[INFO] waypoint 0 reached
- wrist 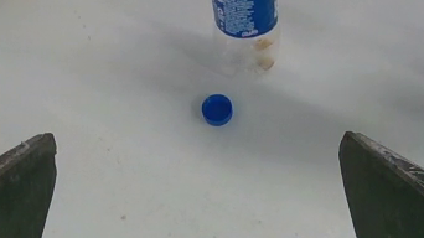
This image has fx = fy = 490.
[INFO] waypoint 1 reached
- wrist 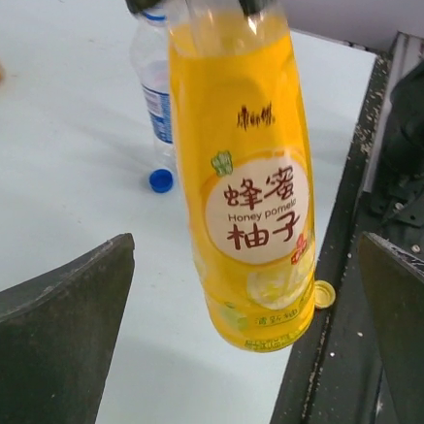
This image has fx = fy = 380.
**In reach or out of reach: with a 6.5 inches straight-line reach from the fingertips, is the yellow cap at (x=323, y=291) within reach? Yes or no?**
No

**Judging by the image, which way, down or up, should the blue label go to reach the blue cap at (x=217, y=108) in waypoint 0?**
down

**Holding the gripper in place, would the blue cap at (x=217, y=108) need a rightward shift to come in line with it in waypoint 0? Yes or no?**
No

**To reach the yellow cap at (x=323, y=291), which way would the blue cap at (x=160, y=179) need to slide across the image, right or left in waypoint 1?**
right

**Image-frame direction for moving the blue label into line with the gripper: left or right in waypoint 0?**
left

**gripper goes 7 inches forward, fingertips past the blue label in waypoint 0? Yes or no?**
No

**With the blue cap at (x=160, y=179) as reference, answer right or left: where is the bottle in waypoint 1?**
right

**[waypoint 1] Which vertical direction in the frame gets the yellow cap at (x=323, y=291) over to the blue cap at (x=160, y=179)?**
up

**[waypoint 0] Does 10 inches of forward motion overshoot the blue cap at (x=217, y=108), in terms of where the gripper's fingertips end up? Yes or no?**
Yes

